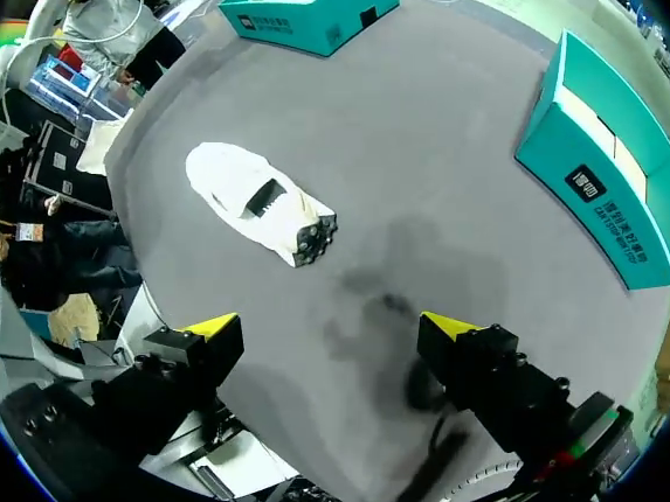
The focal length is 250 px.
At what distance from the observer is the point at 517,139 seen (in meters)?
0.289

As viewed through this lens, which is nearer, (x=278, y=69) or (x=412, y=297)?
(x=412, y=297)

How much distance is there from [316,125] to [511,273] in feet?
1.234

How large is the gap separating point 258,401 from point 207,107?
1.990 ft

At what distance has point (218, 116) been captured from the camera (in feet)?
1.423

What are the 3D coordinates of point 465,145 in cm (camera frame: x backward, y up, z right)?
(-31.0, 15.4, 19.8)

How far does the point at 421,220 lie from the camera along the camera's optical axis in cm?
31.4

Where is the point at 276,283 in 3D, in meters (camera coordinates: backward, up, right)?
(-0.349, -0.047, -0.084)

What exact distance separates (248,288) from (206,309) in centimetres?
9.7

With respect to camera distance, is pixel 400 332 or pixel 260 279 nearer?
pixel 400 332

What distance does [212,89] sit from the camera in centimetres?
45.9

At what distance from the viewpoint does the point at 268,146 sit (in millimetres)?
388

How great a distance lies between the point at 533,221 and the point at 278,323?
15.74 inches

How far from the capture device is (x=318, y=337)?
0.324 metres

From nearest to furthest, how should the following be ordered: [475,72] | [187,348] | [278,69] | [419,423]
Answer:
[187,348], [419,423], [475,72], [278,69]

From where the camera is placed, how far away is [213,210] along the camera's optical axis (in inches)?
15.58

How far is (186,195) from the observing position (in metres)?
0.419
